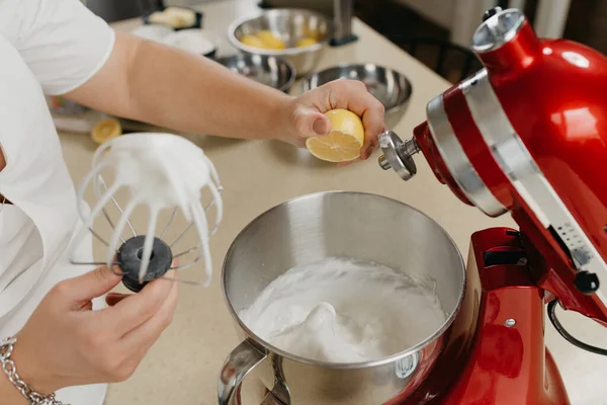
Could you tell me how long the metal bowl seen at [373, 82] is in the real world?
7.3 inches
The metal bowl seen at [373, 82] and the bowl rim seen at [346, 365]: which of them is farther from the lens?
the metal bowl
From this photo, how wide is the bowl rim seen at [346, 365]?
8.9 inches
